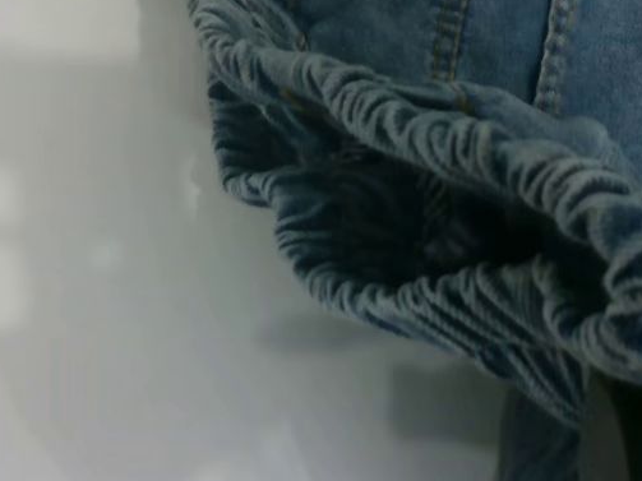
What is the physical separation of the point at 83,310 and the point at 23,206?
0.032 metres

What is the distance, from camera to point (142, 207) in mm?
221

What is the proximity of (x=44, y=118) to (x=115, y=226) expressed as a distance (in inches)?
1.35

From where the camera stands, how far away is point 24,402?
0.211 meters

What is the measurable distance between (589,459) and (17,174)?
6.40 inches

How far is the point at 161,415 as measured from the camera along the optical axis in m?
0.219

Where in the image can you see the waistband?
[480, 184]

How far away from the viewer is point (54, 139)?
21.7cm

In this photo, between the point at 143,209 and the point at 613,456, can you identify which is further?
the point at 143,209

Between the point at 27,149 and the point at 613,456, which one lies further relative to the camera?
the point at 27,149

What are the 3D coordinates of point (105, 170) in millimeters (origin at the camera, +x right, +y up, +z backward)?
(-59, 19, -220)

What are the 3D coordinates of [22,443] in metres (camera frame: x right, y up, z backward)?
(-0.078, -0.053, -0.210)

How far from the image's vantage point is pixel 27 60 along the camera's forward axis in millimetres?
217

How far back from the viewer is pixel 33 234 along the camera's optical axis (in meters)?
0.214

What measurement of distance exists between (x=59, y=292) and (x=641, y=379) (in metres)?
0.157

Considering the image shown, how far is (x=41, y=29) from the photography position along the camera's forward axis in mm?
218

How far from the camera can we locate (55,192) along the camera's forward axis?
21.6 cm
